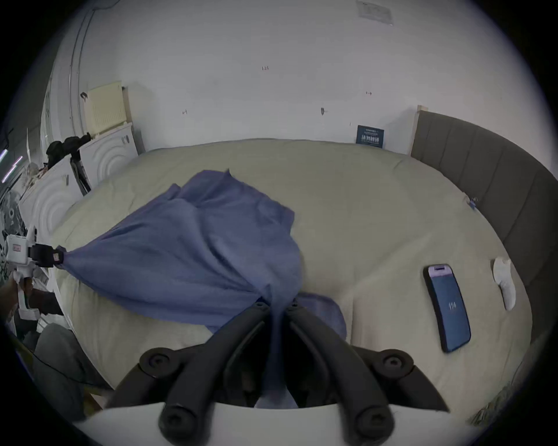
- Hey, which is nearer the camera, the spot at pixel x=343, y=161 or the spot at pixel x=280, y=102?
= spot at pixel x=343, y=161
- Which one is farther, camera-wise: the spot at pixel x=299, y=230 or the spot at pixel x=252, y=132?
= spot at pixel x=252, y=132
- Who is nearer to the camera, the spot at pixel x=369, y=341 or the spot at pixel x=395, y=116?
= spot at pixel x=369, y=341
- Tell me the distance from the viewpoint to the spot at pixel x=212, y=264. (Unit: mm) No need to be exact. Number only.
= 191
